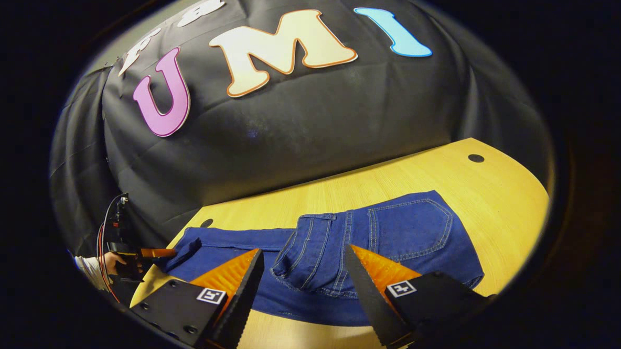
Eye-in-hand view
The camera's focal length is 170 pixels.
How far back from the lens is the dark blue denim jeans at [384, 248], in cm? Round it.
18 cm or so.

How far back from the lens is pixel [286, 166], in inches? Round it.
Depth: 19 in.

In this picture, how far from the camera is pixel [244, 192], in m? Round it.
It's about 0.53 m away.

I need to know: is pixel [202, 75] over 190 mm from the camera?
yes

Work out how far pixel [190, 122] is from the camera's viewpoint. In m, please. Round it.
Depth: 0.39 m.

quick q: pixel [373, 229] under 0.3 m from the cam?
yes

